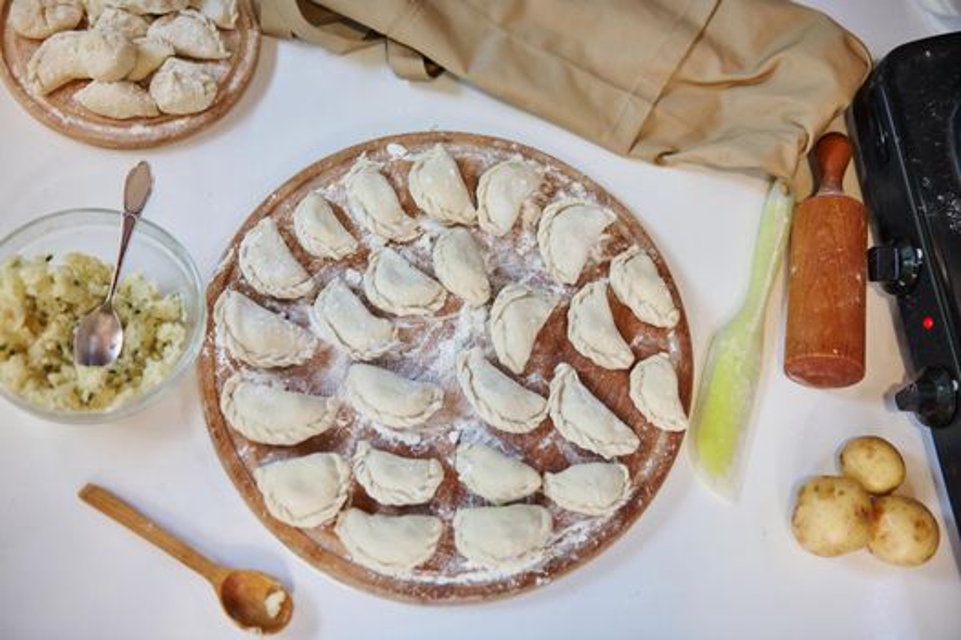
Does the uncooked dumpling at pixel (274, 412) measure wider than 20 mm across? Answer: Yes
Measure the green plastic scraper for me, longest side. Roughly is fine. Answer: ~231 mm
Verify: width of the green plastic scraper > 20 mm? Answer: Yes
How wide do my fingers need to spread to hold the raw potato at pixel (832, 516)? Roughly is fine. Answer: ~57 mm
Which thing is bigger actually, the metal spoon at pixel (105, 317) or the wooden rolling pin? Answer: The wooden rolling pin
